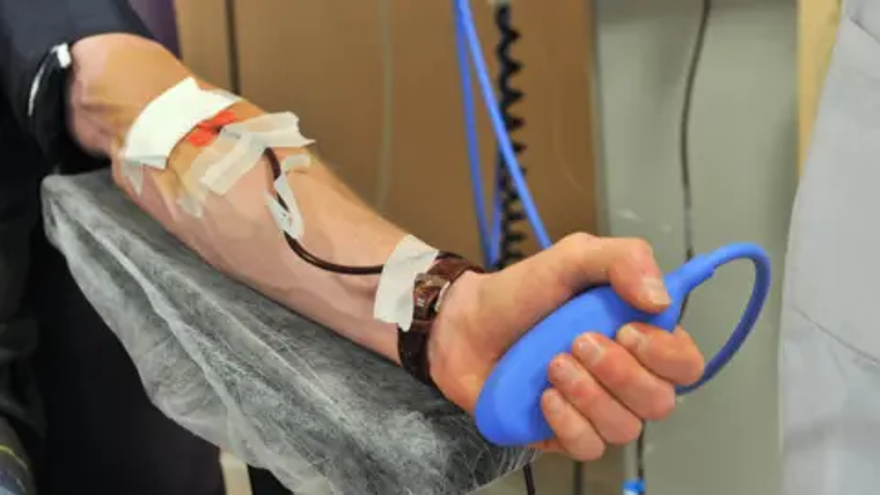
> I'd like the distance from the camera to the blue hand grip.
28.6 inches.
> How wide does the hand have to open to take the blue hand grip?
2.6 inches.
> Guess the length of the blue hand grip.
6.2 inches.
